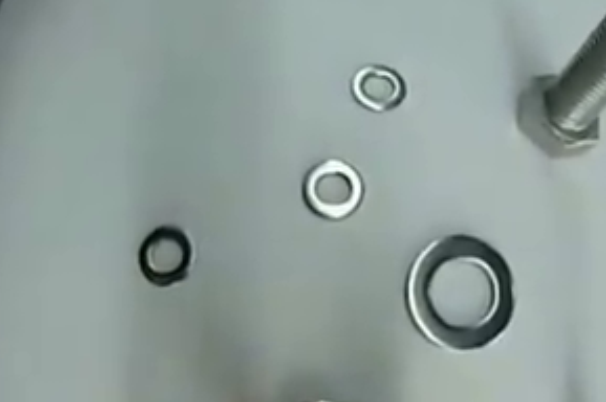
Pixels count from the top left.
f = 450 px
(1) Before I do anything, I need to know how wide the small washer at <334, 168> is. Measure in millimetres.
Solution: 19 millimetres or so.
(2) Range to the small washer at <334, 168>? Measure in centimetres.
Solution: 13.9 centimetres or so.
